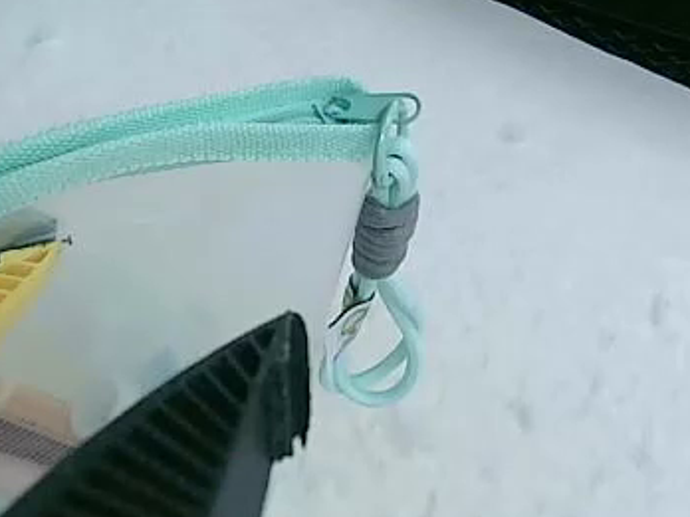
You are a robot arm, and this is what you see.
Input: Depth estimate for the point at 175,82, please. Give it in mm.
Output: 520 mm
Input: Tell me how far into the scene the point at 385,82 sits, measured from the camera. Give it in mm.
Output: 535 mm
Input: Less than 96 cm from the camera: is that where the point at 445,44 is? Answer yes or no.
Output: yes
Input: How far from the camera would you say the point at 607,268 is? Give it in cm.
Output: 46.9 cm
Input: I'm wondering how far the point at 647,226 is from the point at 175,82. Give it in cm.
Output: 28.1 cm
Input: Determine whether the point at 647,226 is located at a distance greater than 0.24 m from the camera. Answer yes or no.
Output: yes
